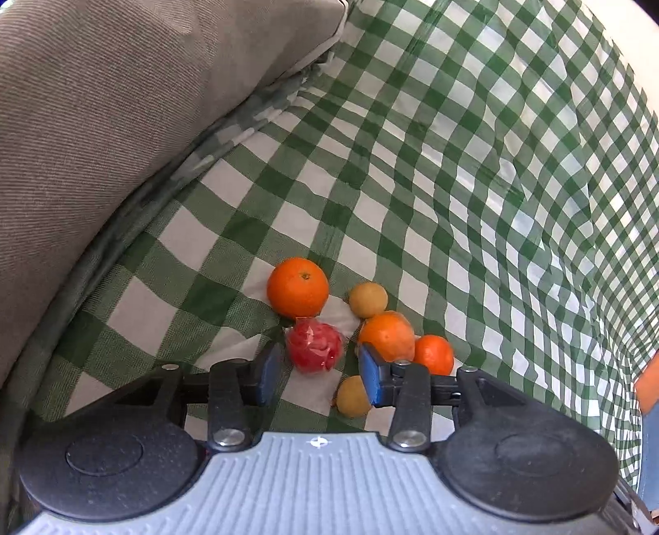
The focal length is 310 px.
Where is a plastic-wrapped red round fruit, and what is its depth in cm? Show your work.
Position in the image: (315, 347)
Opposite edges: (286, 347), (343, 343)
Size in the image = √((343 − 286)² + (347 − 343)²) = 57 px
Real size ≈ 3.3 cm
Depth = focal length × real size / size in the image = 310 × 3.3 / 57 = 17.9 cm
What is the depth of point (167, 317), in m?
0.152
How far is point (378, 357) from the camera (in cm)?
11.9
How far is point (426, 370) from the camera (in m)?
0.095
